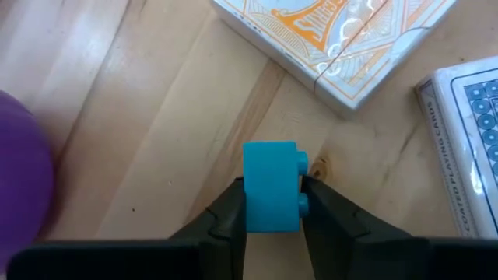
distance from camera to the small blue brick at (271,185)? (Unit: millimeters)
88 millimeters

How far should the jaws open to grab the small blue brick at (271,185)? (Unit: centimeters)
1.9 centimeters

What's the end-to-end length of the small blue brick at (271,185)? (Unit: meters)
0.031 meters

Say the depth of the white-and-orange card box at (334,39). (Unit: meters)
0.103 meters

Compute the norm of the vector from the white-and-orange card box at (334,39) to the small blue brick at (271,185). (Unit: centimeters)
6.5 centimeters

